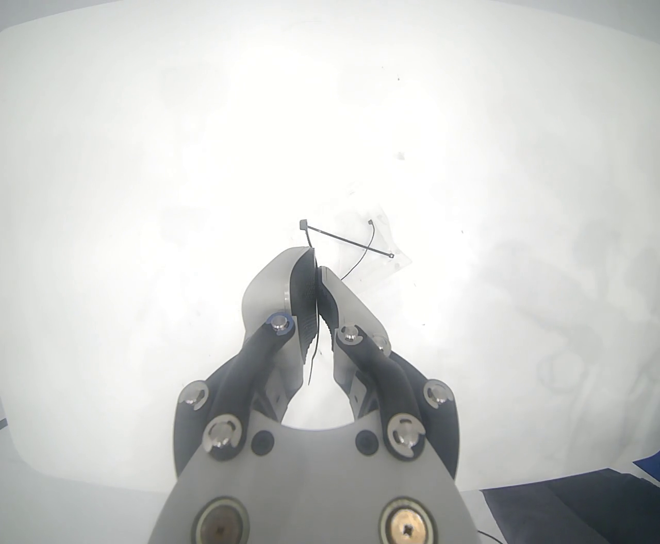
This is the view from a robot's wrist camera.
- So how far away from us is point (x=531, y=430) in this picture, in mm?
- 294 millimeters.
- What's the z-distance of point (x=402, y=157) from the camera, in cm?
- 26.3 centimeters.
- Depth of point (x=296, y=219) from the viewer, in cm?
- 26.9 centimeters.
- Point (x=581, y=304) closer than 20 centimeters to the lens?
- No.
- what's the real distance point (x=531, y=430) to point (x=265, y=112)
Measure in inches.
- 19.6 inches.
